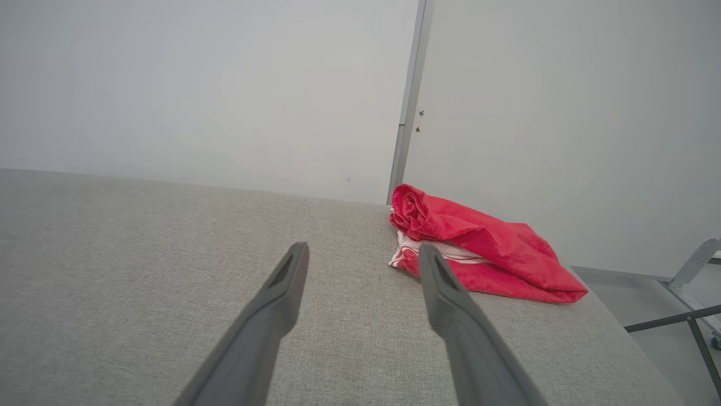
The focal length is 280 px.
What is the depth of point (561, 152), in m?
0.700
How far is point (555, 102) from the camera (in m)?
0.651
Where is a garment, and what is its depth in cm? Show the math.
Position in the image: (484, 248)
Endpoints: (391, 223), (586, 288)
Apparent size = sqrt((586 - 391)^2 + (288 - 223)^2) = 206 px
Actual size ≈ 23.1 cm
Depth = focal length * actual size / apparent size = 280 * 23.1 / 206 = 31.4 cm
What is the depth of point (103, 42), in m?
0.480
